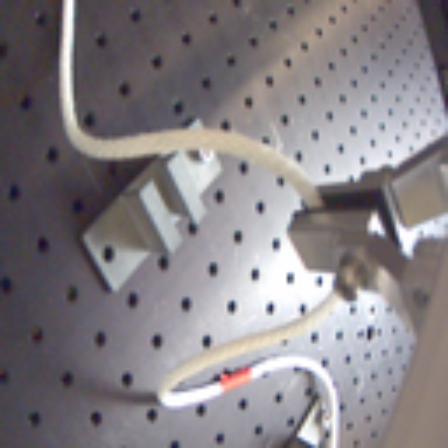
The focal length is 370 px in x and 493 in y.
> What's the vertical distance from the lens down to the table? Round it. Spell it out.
nineteen centimetres
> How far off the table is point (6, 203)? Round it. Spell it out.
zero centimetres
